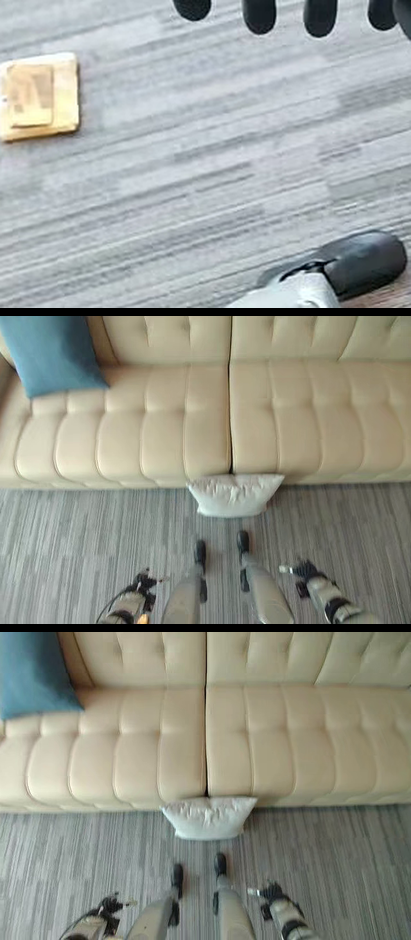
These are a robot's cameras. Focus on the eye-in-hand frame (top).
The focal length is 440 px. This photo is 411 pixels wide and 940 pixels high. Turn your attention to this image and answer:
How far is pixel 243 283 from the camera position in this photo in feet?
1.85

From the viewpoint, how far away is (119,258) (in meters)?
0.60

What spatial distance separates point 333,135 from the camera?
56.7 cm

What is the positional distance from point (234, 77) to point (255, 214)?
0.19 metres

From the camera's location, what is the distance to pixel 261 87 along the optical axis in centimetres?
60.0

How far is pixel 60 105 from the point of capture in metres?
0.65

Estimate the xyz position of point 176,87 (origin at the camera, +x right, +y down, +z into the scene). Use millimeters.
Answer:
(-39, -94, 628)

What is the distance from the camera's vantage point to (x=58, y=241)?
626 millimetres

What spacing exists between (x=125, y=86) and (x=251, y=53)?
18.3cm

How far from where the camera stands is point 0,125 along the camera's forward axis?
66.8cm

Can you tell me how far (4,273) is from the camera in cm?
63.4

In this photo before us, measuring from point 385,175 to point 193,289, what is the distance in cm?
28.3

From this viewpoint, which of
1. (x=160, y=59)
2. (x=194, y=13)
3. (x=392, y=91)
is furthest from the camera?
(x=160, y=59)

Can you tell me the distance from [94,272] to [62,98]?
0.24 meters

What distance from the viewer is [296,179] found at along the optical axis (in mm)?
569

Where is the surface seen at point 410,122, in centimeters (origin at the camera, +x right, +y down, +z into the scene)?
(27.2, -4.1, 54.6)

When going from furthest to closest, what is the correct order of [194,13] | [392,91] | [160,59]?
1. [160,59]
2. [392,91]
3. [194,13]

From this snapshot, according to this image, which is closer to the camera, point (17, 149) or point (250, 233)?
point (250, 233)

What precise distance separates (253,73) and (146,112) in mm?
157

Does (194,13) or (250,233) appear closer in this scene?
(194,13)

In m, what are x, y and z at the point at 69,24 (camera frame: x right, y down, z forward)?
(-0.195, -0.193, 0.682)

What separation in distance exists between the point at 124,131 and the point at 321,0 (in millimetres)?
484

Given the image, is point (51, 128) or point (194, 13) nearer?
point (194, 13)
